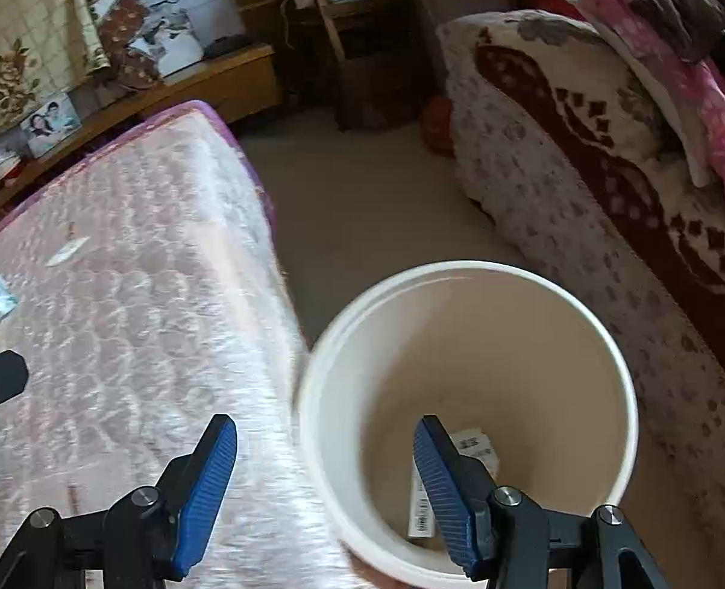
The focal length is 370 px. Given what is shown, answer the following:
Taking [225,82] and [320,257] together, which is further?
[225,82]

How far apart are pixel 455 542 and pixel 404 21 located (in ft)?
5.06

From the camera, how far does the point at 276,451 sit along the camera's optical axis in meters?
0.16

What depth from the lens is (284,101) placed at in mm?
1462

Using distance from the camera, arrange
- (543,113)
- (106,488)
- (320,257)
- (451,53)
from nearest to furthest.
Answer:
(106,488) → (543,113) → (451,53) → (320,257)

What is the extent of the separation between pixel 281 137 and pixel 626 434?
151.0 centimetres

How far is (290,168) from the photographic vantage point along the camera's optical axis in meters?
1.23

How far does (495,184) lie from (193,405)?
2.498 ft

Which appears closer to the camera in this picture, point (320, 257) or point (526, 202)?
point (526, 202)

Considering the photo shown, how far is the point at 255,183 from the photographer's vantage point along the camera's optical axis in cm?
69.2

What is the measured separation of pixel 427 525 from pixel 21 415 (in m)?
0.42

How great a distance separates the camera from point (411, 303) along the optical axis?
33.6 cm

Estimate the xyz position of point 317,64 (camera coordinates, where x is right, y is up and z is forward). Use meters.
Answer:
(-0.154, 0.945, 1.301)

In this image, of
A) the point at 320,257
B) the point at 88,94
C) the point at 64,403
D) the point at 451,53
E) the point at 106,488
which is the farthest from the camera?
the point at 88,94

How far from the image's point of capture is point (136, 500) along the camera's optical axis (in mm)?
61

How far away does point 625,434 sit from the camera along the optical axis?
0.21m

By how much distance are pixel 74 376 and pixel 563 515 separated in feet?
0.95

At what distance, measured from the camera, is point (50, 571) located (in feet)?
0.12

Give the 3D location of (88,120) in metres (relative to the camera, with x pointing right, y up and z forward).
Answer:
(-1.126, 0.789, 1.137)

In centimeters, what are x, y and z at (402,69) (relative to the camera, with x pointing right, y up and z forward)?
(16.9, 82.7, 118.4)

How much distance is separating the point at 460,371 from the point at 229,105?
1.31 m

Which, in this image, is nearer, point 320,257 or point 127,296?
point 127,296

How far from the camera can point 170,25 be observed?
111.1cm
